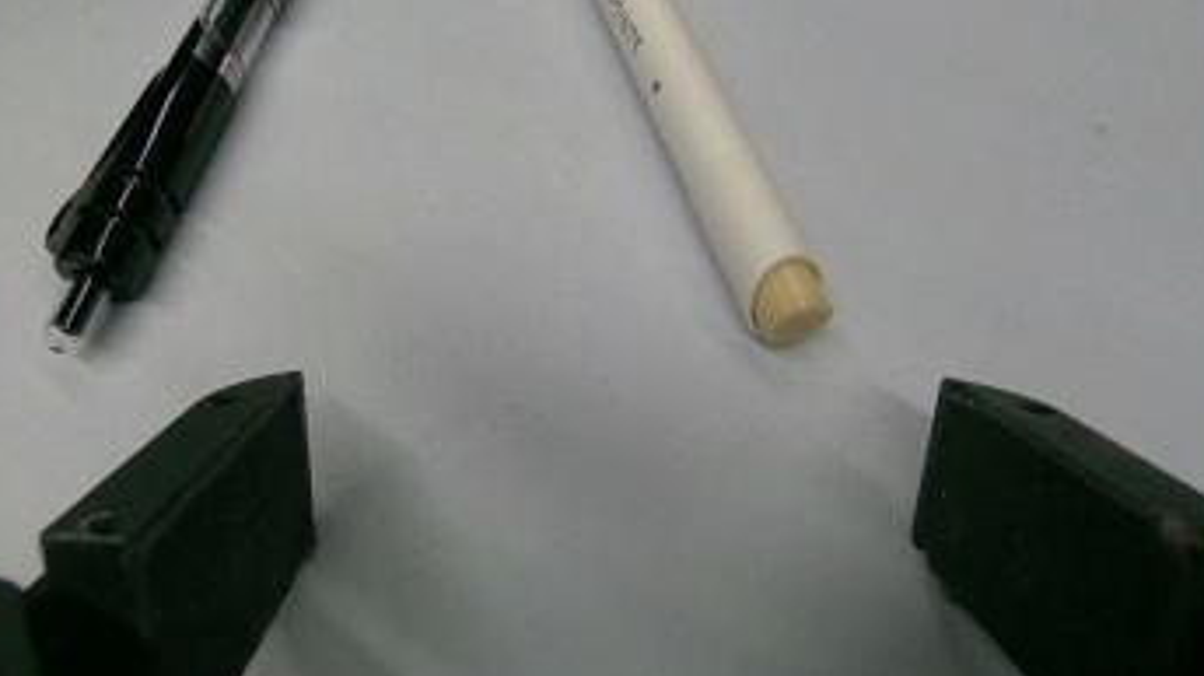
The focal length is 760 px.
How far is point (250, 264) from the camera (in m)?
0.123
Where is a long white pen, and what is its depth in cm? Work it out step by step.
Position in the image: (771, 274)
Endpoints: (665, 148), (734, 114)
Apparent size = sqrt((734 - 665)**2 + (148 - 114)**2) = 77 px
Physical size ~ 1.2 cm
Distance = focal length * physical size / apparent size = 760 * 1.2 / 77 = 11.8 cm
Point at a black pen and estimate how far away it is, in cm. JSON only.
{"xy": [113, 225], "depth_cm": 11.5}
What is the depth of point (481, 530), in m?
0.102
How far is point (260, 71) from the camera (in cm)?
14.5
